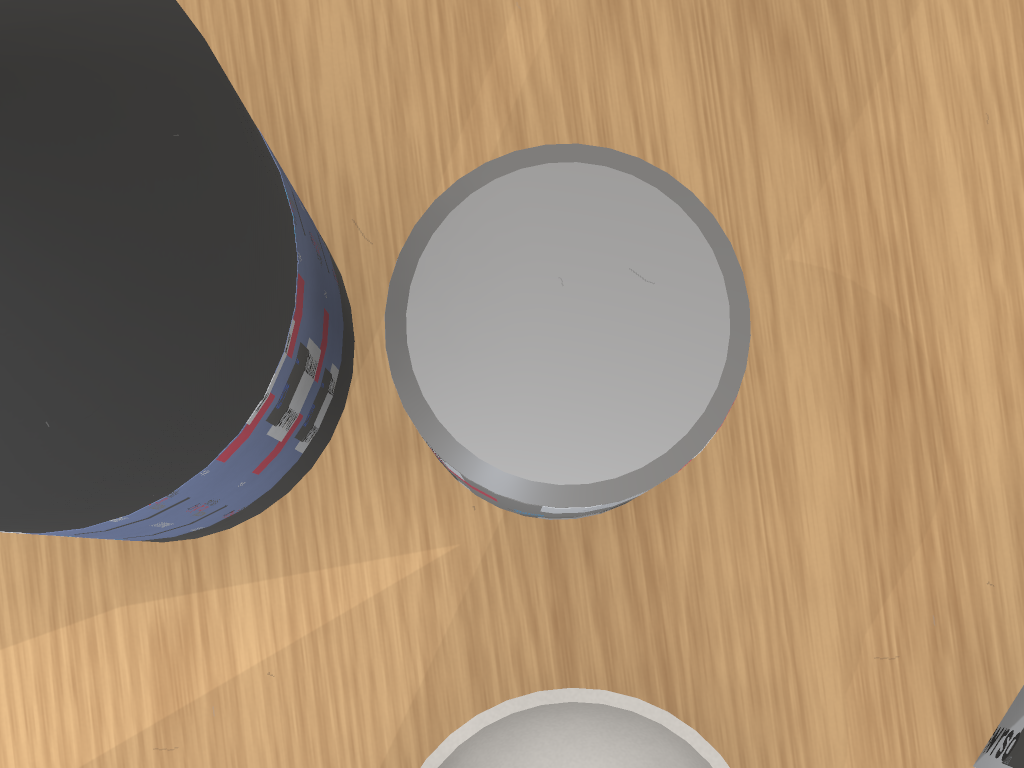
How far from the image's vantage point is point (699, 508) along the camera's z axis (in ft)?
1.939

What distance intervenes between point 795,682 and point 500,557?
0.071 m

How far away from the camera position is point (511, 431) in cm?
47.0

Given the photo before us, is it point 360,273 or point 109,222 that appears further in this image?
point 360,273

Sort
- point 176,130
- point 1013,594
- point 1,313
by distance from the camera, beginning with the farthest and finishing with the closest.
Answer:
1. point 1013,594
2. point 176,130
3. point 1,313

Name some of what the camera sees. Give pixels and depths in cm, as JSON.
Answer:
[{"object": "can", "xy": [566, 329], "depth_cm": 47.1}]

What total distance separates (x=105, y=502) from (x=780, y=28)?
25.5 centimetres

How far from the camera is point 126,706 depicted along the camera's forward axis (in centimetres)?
58.8

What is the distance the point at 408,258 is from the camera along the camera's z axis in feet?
1.556

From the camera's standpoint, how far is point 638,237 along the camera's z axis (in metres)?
0.472

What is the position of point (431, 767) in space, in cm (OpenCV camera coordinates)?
(-1.7, 8.2, 56.5)

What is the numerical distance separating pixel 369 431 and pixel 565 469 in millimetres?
130

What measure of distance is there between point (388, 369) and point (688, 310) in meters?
0.136

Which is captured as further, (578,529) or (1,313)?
(578,529)

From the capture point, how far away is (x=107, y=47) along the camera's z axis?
342 millimetres

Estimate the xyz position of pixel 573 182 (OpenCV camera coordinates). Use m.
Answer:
(0.011, -0.036, 0.473)

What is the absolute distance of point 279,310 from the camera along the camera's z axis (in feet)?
1.368

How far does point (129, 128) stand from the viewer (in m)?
0.339
